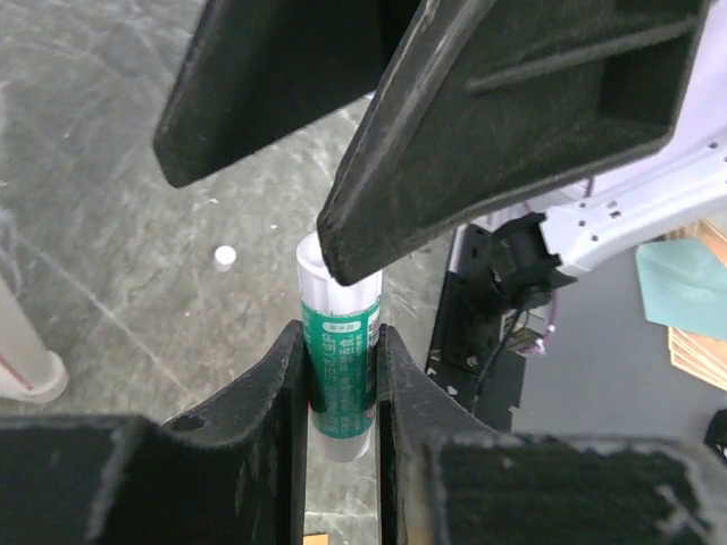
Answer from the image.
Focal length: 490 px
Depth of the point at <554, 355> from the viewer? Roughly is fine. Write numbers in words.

Sixty-two centimetres.

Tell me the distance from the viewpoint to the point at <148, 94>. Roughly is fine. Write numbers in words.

Fifty-five centimetres.

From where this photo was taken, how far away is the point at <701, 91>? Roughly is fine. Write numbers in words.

Sixty-two centimetres.

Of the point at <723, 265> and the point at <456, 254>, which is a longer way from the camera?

The point at <723, 265>.

